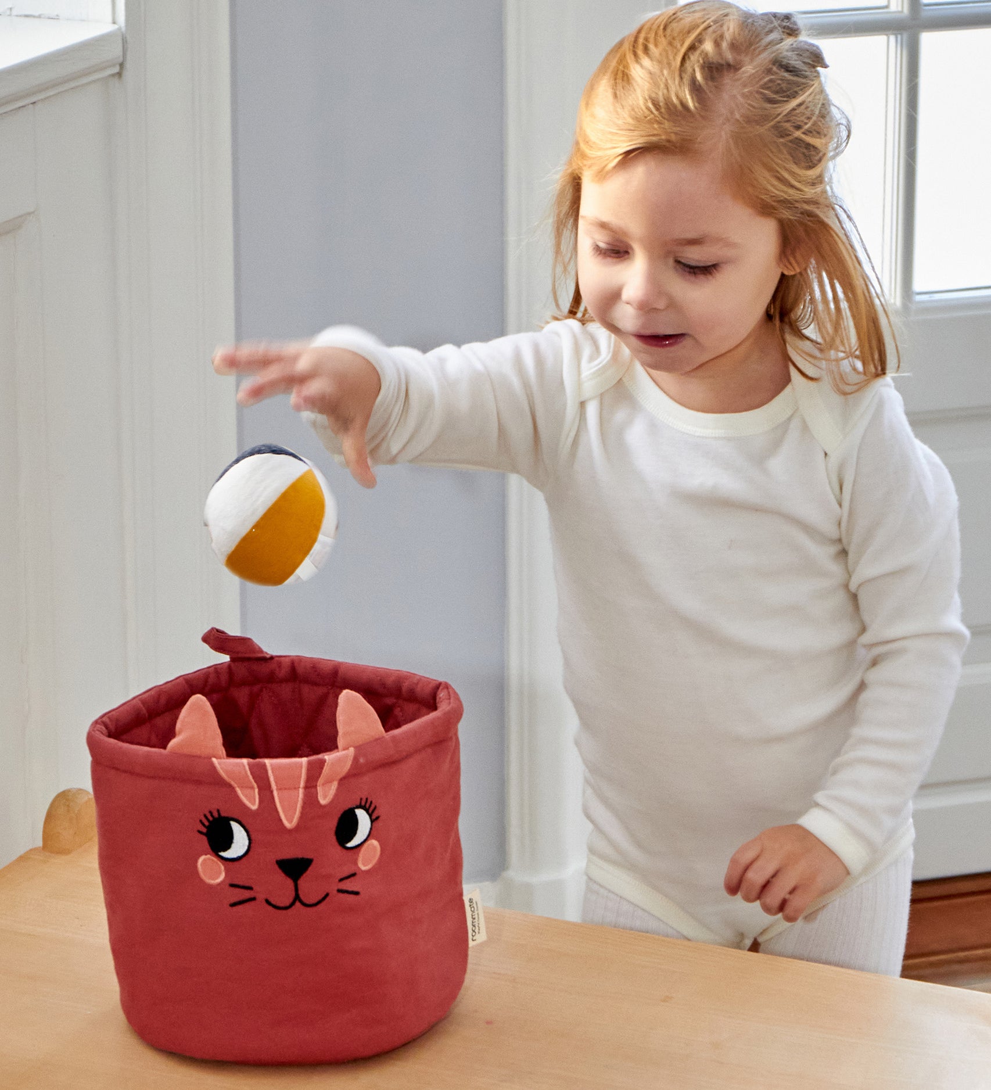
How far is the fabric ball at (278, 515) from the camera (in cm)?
181.6
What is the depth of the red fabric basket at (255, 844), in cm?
179.5
